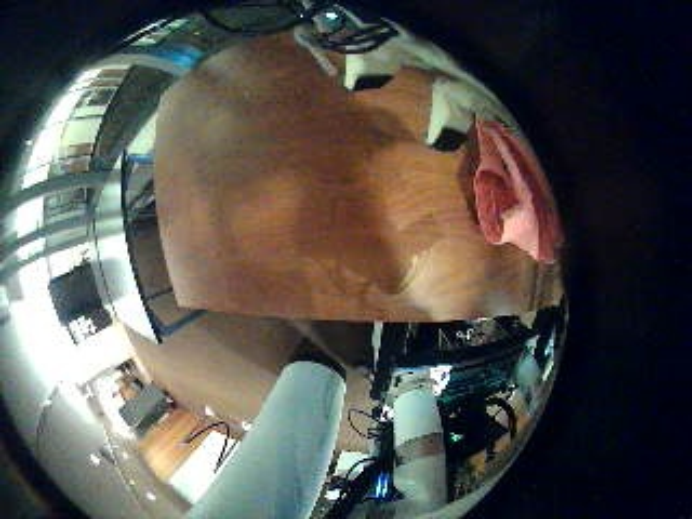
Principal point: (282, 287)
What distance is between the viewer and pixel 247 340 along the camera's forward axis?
143.3 centimetres

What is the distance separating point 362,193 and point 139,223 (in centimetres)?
242.4

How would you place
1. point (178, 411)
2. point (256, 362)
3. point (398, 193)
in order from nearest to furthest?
point (398, 193)
point (256, 362)
point (178, 411)

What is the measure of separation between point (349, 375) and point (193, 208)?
1398 mm

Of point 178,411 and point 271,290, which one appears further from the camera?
point 178,411

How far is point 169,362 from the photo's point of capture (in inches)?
104.04

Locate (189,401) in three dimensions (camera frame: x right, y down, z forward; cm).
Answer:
(-232.8, 287.7, 320.8)

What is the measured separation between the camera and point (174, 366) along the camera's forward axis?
2.621m

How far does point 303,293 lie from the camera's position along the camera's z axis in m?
0.218

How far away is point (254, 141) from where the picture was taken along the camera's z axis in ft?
0.557

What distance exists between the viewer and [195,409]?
3.329 m

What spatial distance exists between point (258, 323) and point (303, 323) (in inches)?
15.41

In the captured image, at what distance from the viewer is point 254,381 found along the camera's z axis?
5.441ft

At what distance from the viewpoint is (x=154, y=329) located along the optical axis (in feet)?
1.779

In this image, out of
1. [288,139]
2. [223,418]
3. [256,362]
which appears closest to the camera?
[288,139]

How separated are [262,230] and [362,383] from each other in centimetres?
142.2

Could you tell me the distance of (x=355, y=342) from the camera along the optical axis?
102.0 centimetres

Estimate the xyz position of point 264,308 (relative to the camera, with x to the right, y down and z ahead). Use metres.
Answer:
(-0.026, 0.032, 0.252)

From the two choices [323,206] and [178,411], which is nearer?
[323,206]

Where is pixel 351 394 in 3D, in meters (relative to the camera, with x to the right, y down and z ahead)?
(0.620, 0.947, 1.198)

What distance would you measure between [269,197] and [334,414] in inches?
41.62

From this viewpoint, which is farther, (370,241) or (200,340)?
(200,340)
